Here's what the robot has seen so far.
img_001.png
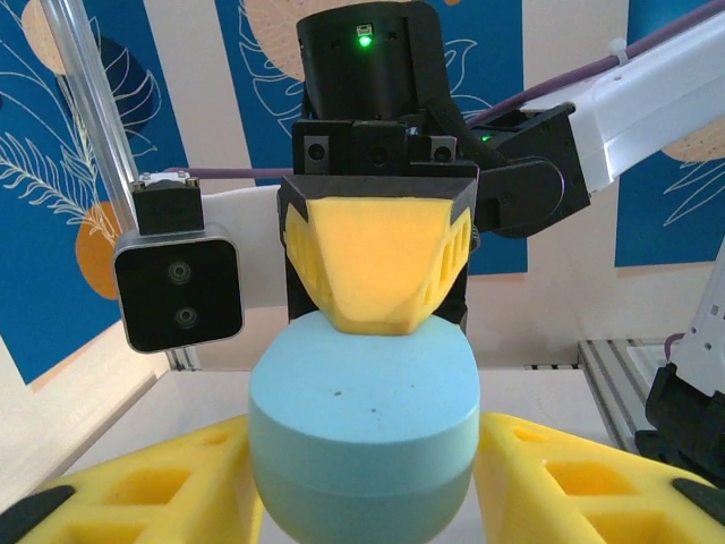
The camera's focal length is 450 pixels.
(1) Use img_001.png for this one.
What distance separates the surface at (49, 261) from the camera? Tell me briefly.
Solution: The camera depth at the surface at (49, 261) is 0.630 m.
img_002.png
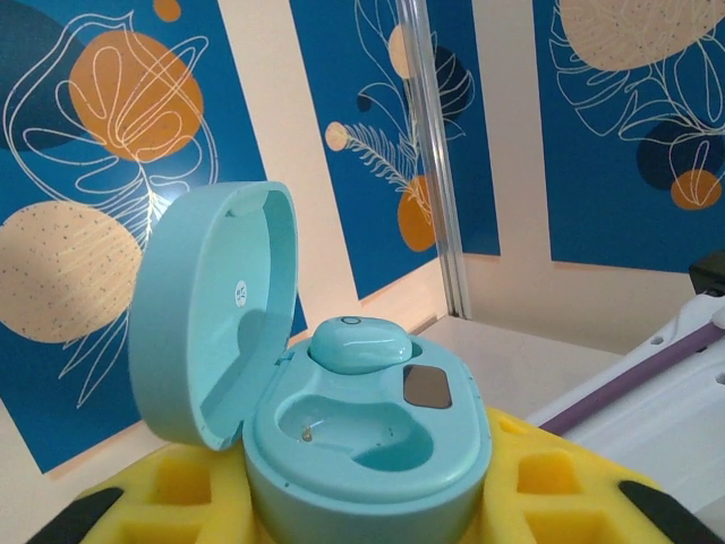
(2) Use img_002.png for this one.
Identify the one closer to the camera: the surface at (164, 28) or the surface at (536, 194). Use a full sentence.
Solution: Looking at the surface at (164, 28) and the surface at (536, 194), the camera sits closer to the surface at (164, 28).
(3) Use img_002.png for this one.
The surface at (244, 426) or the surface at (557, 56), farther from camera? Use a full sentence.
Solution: Between the surface at (244, 426) and the surface at (557, 56), the one lying at greater depth is the surface at (557, 56).
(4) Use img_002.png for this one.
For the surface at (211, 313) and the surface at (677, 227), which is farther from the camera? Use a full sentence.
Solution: As for the surface at (211, 313) and the surface at (677, 227), the farther away is the surface at (677, 227).
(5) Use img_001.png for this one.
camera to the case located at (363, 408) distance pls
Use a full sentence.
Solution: The camera sees the case located at (363, 408) at a depth of 0.065 m.
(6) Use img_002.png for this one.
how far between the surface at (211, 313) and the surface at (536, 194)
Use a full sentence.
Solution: The surface at (211, 313) and the surface at (536, 194) are 0.851 m apart.
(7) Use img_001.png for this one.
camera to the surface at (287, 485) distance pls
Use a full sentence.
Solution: The picture puts the surface at (287, 485) at a depth of 0.064 m.
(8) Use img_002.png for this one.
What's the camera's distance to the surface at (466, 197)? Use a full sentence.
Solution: Relative to the camera, the surface at (466, 197) sits at a depth of 0.955 m.
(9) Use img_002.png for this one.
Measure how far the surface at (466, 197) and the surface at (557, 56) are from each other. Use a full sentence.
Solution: The real-world distance between the surface at (466, 197) and the surface at (557, 56) is approximately 0.319 m.
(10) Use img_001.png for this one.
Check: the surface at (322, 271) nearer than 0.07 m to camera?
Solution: no
